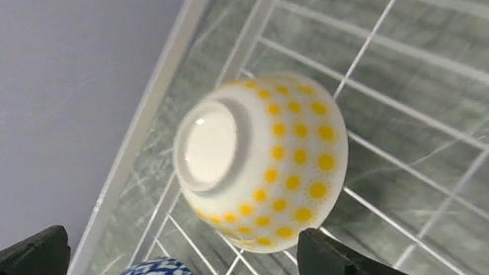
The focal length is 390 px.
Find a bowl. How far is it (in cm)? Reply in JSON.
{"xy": [261, 150], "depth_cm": 20.9}
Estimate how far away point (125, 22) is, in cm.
39.6
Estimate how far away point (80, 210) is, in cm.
51.7
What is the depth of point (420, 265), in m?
0.227
